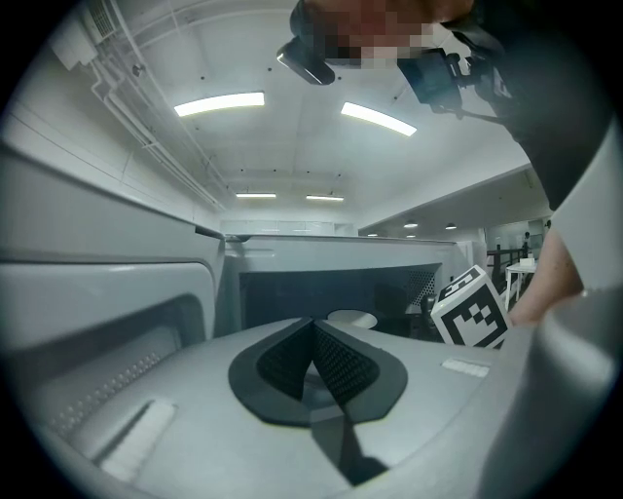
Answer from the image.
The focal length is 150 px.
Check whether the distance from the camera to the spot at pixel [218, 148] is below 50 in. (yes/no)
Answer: No
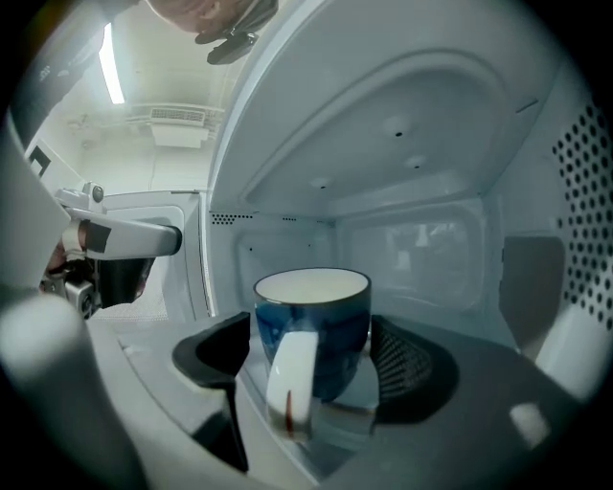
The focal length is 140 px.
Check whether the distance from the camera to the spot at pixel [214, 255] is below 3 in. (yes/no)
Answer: No
